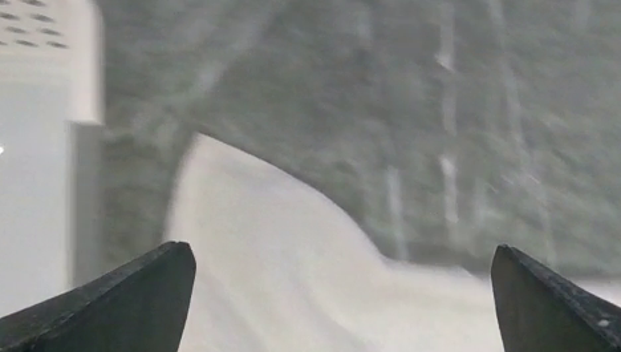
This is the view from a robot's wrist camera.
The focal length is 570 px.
is the spot at pixel column 36, row 57 nearer to camera compared to the spot at pixel column 8, row 331
Yes or no?
Answer: no
What's the depth of the spot at pixel column 260, row 324 in this frame? Use centimeters. Roughly is fine.
Answer: Close to 34 cm.
Where along the depth axis is the spot at pixel column 297, row 43, counting from the camera? Use centimeters. Roughly is fine.
Answer: Around 37 cm.
If I'm looking through this camera, how far away is the spot at pixel column 130, row 221? Use centimeters. Roughly is fine.
Answer: Close to 33 cm.
At what distance from the camera does the spot at pixel column 126, row 4 appear? Use centimeters. Roughly is fine.
Answer: Looks like 35 cm.
Let me know the depth of the spot at pixel column 40, row 270. Use centimeters. Roughly is fine.
Answer: Roughly 32 cm from the viewpoint.
